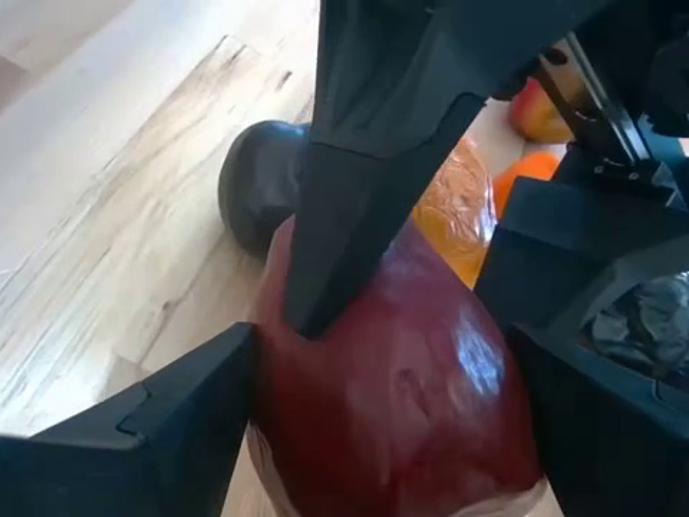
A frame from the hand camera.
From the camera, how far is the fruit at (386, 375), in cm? Approximately 8.1 cm.
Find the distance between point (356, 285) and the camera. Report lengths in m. Approximately 0.088 m.
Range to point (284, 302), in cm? Approximately 9.1 cm.
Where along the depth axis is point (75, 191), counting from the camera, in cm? Approximately 18.4 cm.
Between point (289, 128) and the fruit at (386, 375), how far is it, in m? Approximately 0.113 m.
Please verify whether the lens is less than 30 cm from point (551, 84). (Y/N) Y.
